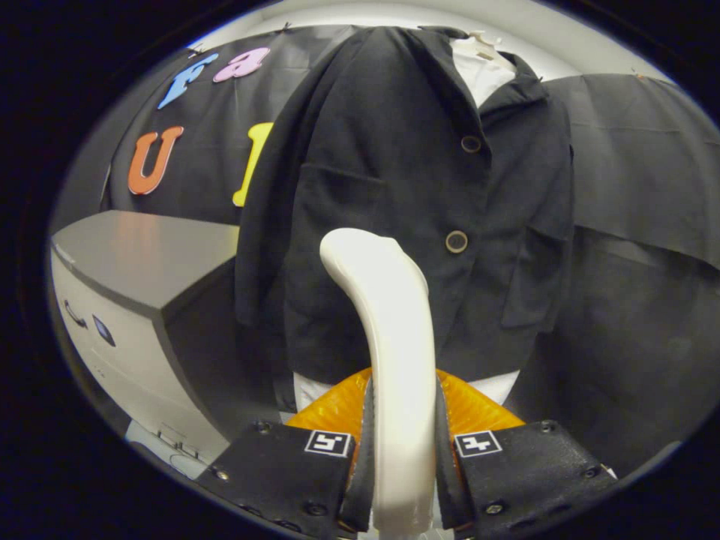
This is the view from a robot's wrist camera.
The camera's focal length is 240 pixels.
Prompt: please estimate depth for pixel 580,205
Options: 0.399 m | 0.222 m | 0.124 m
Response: 0.399 m

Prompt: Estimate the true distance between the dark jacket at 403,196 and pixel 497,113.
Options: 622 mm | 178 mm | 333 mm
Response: 178 mm

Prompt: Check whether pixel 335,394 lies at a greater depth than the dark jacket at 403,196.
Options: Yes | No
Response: No

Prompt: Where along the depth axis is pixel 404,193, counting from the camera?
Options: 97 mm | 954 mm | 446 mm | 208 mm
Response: 208 mm

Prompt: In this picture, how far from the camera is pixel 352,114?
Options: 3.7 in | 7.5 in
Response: 7.5 in

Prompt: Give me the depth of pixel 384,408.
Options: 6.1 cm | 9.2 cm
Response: 9.2 cm

